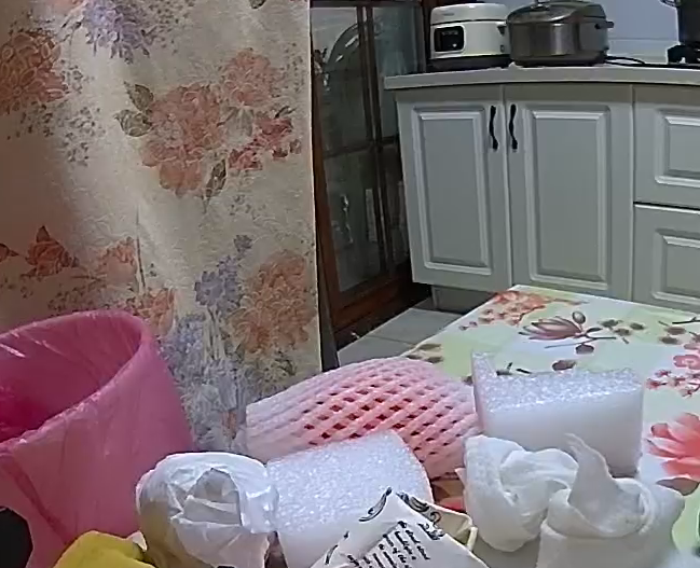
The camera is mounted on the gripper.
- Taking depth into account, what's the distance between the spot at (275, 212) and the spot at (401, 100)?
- 1418 mm
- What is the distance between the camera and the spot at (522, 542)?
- 277 mm
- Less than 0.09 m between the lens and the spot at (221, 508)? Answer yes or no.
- no
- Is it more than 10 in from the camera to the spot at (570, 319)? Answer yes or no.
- yes
